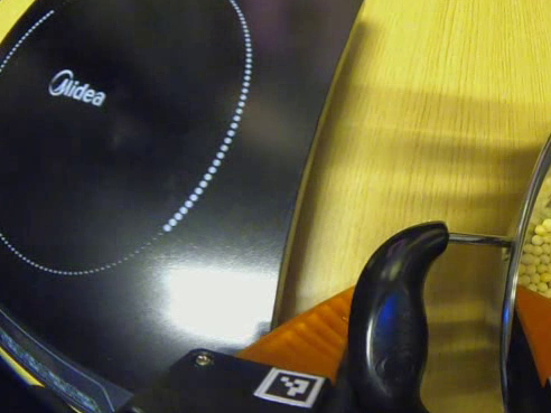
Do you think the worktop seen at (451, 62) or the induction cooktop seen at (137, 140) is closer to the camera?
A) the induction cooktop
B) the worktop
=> A
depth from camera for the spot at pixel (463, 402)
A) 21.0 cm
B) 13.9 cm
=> B
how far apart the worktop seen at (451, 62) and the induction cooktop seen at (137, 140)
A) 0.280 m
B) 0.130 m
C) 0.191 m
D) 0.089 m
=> C
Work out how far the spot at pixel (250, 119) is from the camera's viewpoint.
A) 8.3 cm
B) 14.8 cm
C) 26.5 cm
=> B
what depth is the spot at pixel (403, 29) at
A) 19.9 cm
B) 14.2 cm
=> A
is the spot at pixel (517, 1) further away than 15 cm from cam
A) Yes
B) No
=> A
